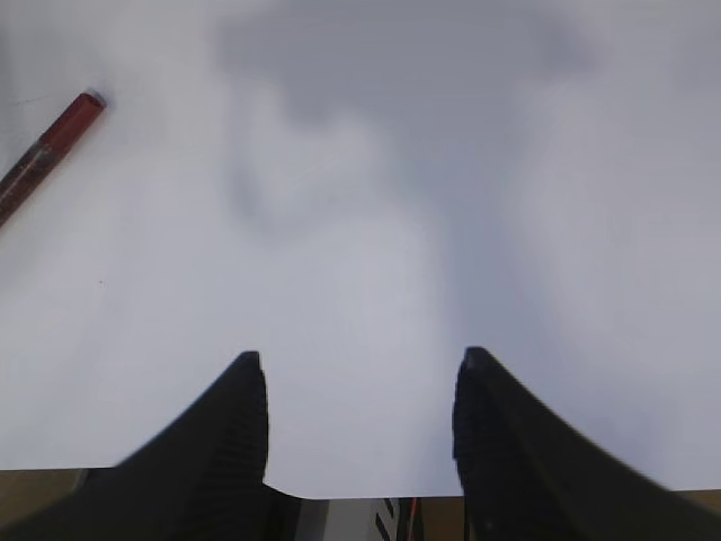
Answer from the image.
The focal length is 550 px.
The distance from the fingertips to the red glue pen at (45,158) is 23.3 cm.
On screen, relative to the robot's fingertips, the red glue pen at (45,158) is higher.
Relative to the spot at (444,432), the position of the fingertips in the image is higher.
